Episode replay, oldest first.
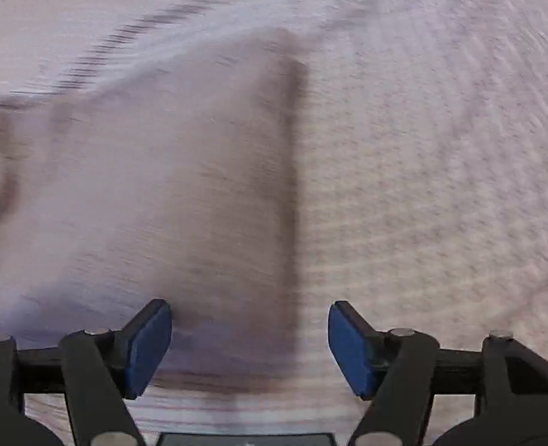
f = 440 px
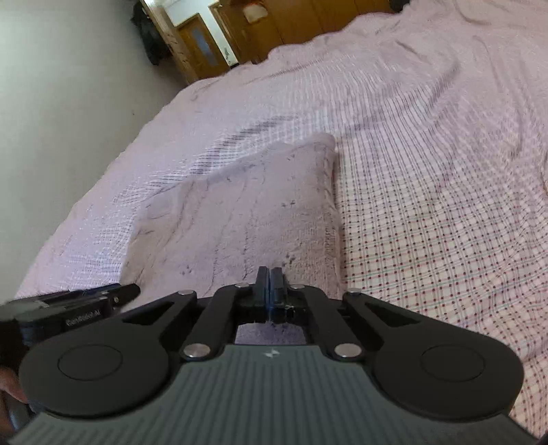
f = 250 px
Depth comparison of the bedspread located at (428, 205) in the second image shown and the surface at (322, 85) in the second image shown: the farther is the surface at (322, 85) in the second image shown.
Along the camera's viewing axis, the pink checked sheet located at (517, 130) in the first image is 0.22 m out.
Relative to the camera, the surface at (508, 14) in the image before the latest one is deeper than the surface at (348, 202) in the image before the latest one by 0.07 m.
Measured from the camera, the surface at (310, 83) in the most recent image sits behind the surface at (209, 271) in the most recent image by 0.32 m.
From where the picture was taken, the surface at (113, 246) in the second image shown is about 0.34 m away.
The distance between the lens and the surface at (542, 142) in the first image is 0.21 m.
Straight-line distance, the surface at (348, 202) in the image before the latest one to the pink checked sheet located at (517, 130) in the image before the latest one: 0.11 m.
